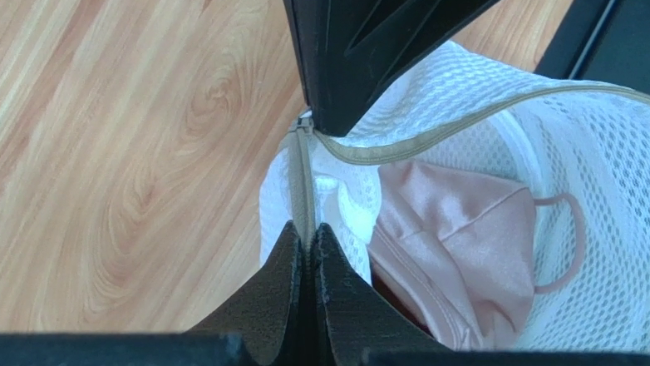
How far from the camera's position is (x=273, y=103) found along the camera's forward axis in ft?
1.102

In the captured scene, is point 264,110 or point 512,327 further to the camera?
point 264,110

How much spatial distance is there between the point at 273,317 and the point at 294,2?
0.102 m

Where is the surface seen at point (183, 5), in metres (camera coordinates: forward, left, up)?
(0.336, 0.090, 0.113)

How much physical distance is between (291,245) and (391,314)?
0.130ft

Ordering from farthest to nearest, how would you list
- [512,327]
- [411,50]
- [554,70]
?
1. [554,70]
2. [512,327]
3. [411,50]

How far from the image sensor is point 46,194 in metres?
0.337

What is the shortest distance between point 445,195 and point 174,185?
165 mm

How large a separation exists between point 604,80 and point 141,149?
29.1 centimetres

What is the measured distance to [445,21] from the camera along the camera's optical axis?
0.163 metres

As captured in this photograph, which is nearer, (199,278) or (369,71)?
(369,71)

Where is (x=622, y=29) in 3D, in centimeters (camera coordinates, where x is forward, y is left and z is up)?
(33.2, -18.4, 9.5)

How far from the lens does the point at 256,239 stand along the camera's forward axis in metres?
0.336

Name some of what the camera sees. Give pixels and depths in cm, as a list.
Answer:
- dusty-pink bra (457, 250): 30.6 cm

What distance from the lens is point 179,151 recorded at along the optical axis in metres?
0.336

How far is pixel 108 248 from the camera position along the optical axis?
33.7 cm

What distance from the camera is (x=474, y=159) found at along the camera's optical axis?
31.3cm

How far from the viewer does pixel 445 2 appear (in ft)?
0.526
